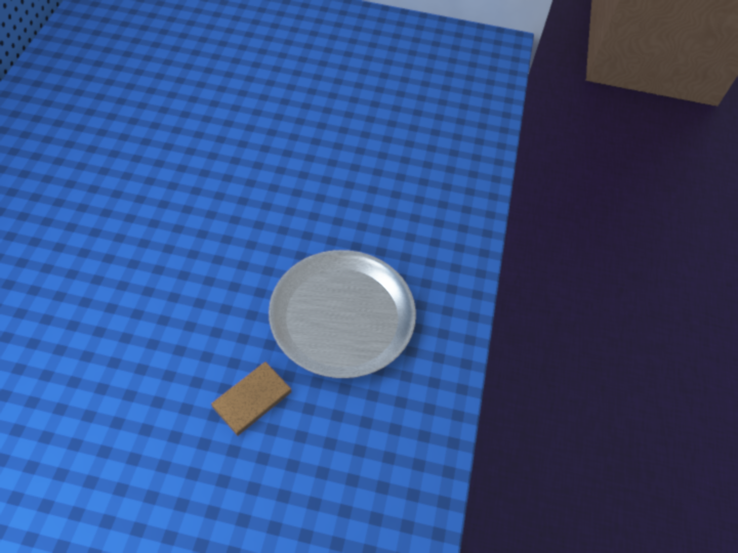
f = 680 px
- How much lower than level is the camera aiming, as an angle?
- 57°
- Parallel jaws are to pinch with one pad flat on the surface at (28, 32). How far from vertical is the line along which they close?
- 90°
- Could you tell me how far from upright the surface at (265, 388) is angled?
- 90°
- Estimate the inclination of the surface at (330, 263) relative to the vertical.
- 60°
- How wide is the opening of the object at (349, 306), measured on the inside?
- 15 cm
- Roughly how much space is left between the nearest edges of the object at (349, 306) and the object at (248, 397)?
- 2 cm
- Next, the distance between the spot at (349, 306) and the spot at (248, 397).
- 14 cm
